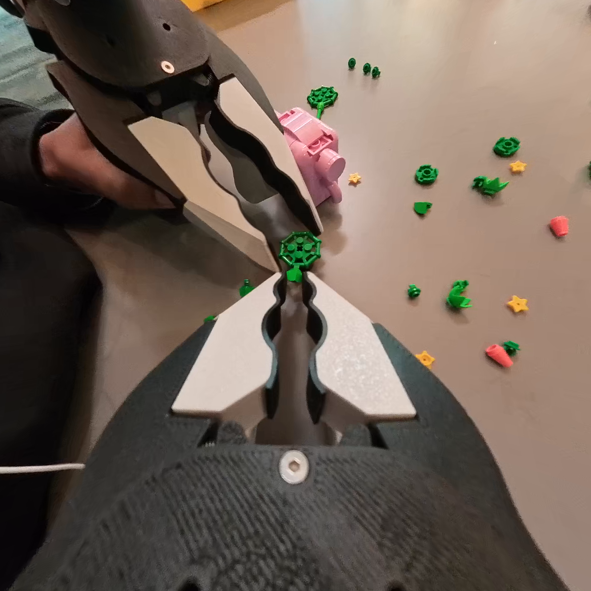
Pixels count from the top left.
Q: How far are the spot at (57,227) and the spot at (173,424) from each other in inches? Just the number.
A: 10
Q: From the camera, how far is the spot at (57,227) in inches? Just the number.
A: 9
Q: Give me the depth of the spot at (538,504). In inches, please. Just the number.
A: 5
Q: Who is nearer to the camera, the spot at (173,424) or the spot at (585,590)?
A: spot at (173,424)
Q: Could you check which is nearer to the camera, the spot at (571,491) or the spot at (518,133)?
A: spot at (571,491)
Q: What is the depth value of the spot at (234,156) in inches? Just the number.
A: 7
Q: Let me check the distance from the spot at (538,504) to the spot at (234,156). In inches, please. Just the number.
A: 10
